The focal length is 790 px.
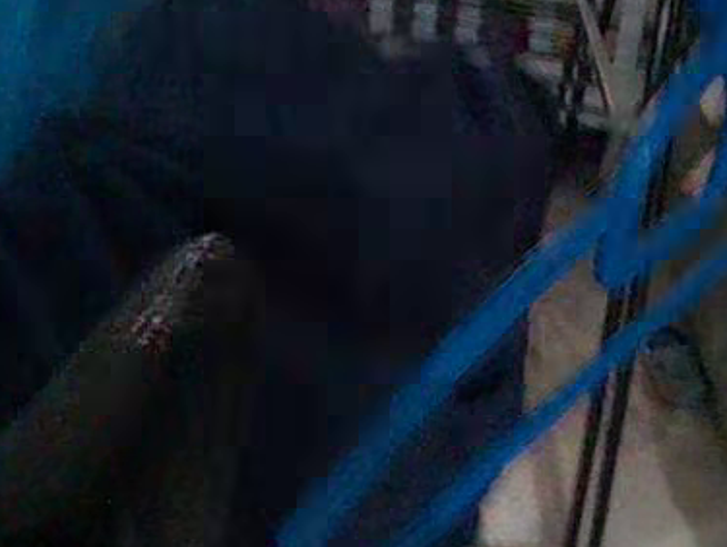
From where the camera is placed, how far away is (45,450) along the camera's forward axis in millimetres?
66

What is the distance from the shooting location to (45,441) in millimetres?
67

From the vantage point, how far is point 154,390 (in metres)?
0.072

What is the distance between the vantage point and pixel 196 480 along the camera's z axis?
8.0 cm

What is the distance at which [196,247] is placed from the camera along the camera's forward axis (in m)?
0.095

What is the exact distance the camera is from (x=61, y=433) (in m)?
0.067

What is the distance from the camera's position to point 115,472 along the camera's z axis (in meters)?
0.065

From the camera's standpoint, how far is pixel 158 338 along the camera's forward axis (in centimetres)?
7.6
